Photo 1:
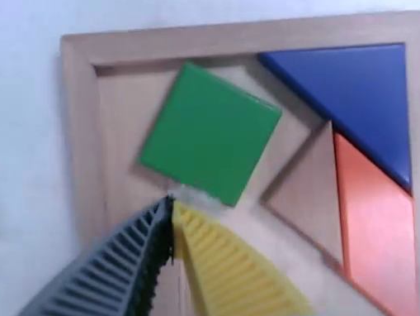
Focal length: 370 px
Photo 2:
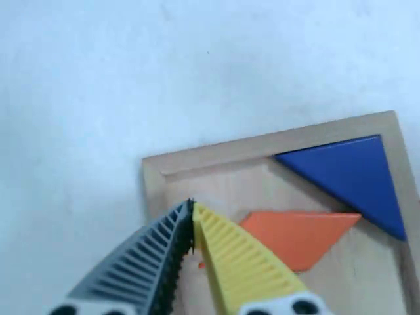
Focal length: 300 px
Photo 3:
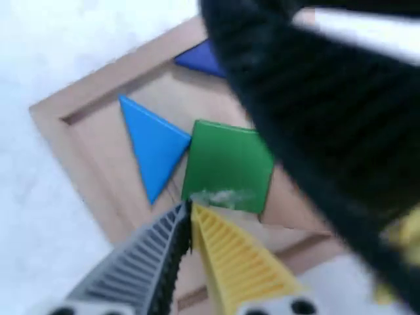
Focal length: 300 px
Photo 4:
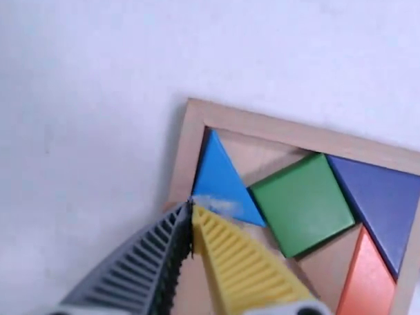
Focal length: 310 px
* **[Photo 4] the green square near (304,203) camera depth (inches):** 5.3
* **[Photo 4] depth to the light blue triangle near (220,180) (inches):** 5.2
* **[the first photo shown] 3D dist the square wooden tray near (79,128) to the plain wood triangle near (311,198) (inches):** 3.2
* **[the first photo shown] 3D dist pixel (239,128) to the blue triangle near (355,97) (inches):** 1.5
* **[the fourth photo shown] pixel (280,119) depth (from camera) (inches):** 5.2
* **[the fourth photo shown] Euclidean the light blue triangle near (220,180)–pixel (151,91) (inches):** 1.9
